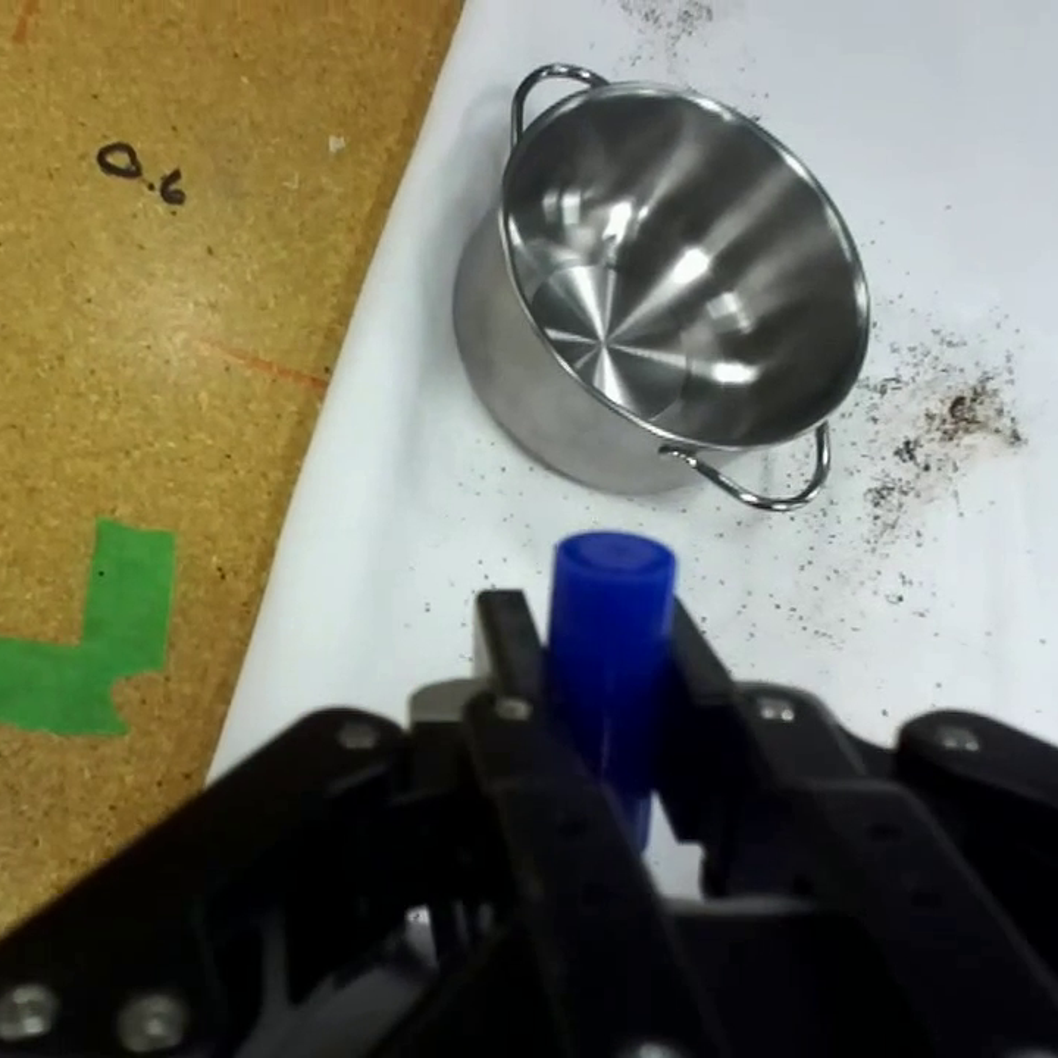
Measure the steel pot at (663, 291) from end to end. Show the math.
Actual size ≈ 12.2 cm
Edge pixels: (472, 237), (863, 357)
Size in pixels = √((863 − 472)² + (357 − 237)²) = 409 px
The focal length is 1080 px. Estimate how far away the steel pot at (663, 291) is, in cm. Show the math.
Depth = focal length × actual size ÷ size in pixels = 1080 × 12.2 ÷ 409 = 32.2 cm
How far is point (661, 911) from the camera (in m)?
0.087
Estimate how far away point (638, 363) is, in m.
0.348
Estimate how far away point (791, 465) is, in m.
0.362
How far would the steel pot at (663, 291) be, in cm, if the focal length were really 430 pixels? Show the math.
Depth = focal length × actual size ÷ size in pixels = 430 × 12.2 ÷ 409 = 12.8 cm
